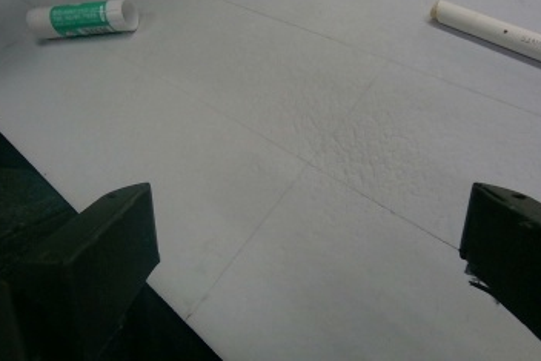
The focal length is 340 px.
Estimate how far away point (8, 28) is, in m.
0.336
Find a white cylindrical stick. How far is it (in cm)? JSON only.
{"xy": [518, 42], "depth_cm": 19.8}
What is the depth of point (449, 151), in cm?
18.6
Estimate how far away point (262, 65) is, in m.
0.243
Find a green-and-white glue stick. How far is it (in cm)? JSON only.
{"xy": [82, 17], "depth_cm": 28.1}
